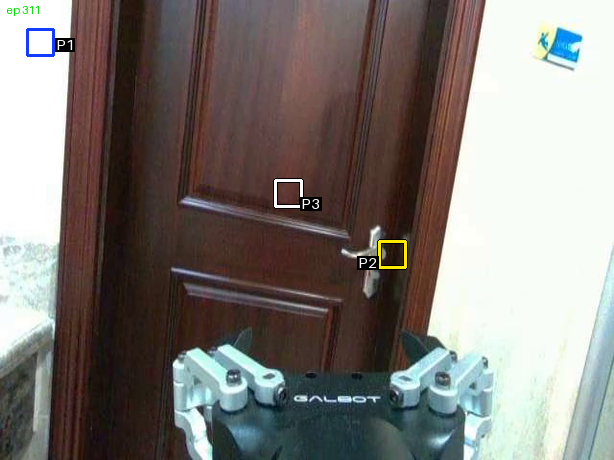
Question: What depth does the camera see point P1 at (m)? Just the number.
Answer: 0.596

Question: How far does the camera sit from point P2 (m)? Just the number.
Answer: 0.798

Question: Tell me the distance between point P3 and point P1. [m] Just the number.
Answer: 0.528

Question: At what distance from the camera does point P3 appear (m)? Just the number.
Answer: 0.766

